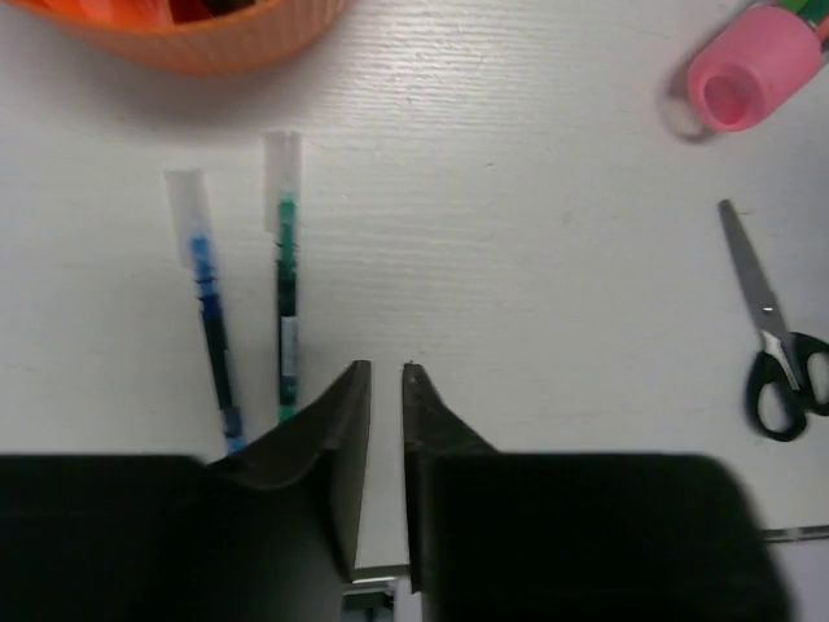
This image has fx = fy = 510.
* **viewer distance to the blue pen at [185, 184] (inches):** 9
* **the blue pen at [185, 184] L-R distance from jaws (inches; count right as positive):** -4
